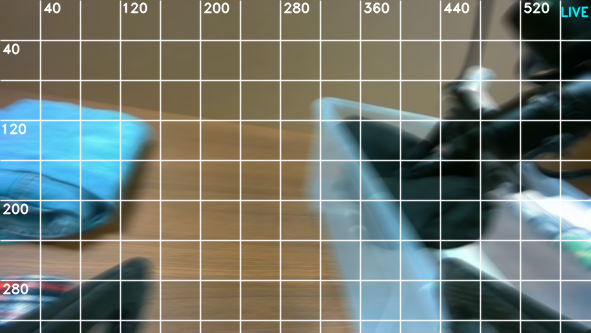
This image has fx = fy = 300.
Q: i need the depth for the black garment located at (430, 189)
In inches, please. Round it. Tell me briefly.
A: 10 in or so.
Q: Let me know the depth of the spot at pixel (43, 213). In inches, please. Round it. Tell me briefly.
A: 10 in from the camera.
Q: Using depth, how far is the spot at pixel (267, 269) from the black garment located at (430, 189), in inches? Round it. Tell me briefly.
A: 7 in or so.
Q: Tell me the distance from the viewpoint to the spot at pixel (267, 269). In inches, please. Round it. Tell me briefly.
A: Estimated at 12 in.
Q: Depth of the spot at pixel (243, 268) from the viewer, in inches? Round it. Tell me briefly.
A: Approximately 12 in.
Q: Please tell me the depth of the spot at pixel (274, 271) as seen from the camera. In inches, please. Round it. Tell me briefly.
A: Estimated at 12 in.
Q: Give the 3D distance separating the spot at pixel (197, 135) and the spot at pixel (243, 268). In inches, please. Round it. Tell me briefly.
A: 11 in or so.
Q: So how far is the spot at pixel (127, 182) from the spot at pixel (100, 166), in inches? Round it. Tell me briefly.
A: My estimate is 2 in.
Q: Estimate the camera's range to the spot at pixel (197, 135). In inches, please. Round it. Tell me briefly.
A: Roughly 21 in.
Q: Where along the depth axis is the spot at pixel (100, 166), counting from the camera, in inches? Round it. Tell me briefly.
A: The depth is 13 in.
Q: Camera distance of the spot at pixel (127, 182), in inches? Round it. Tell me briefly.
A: Its depth is about 15 in.
